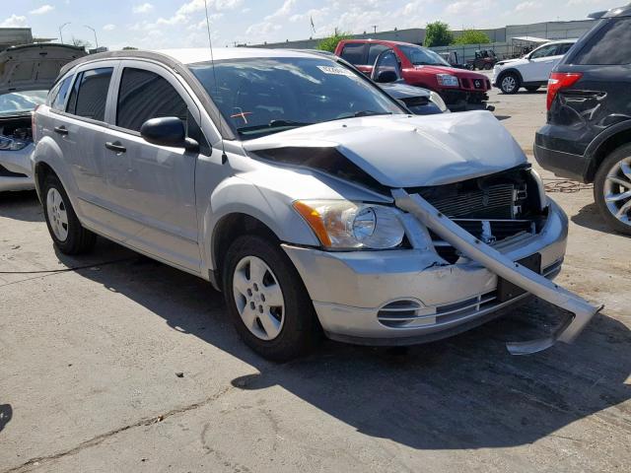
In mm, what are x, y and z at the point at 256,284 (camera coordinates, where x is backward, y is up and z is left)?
(-3832, -266, 326)

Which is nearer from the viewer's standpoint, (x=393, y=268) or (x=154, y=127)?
(x=393, y=268)

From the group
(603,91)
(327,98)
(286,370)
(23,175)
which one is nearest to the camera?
(286,370)

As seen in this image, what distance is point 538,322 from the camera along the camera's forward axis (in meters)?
4.25

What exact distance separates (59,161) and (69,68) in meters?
0.97

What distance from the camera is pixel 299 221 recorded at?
11.4 ft

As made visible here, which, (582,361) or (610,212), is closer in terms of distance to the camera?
(582,361)

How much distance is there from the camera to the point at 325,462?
2.95 m

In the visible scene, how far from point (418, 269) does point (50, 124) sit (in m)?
4.07

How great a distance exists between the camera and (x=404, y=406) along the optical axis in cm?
337

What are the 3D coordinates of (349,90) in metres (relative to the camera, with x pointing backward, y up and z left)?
(-4.96, 1.05, -0.24)

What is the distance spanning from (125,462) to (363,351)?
150 cm

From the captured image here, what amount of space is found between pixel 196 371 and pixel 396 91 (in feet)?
21.9

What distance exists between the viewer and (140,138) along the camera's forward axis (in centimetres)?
480

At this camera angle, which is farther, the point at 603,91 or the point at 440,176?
the point at 603,91

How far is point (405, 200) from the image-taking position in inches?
135

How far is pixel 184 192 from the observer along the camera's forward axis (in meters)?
4.34

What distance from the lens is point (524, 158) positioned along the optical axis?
162 inches

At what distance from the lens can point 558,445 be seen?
2963 millimetres

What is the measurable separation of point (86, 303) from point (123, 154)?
3.80 feet

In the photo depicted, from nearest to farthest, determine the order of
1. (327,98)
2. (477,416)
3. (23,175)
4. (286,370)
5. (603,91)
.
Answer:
(477,416)
(286,370)
(327,98)
(603,91)
(23,175)

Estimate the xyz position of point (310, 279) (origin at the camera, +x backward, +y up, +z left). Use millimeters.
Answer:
(-3473, -216, 27)

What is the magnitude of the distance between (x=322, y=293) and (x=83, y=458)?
1345 millimetres
